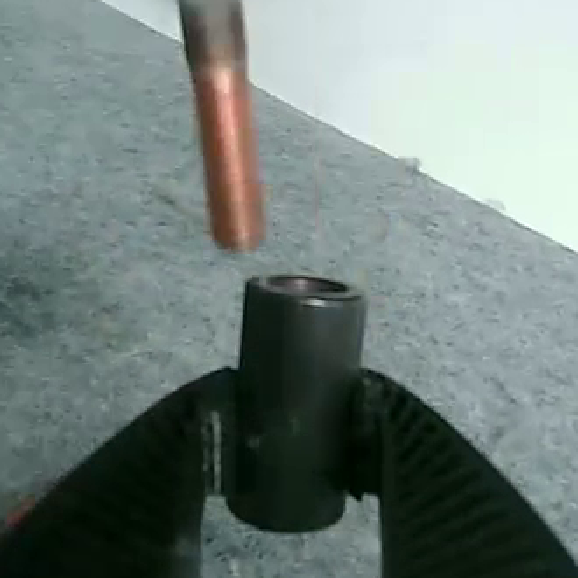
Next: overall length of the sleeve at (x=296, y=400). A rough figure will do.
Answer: Approximately 4 centimeters
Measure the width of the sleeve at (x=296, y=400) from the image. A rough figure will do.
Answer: Approximately 2 centimeters
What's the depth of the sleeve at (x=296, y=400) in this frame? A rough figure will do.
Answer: Approximately 12 centimeters
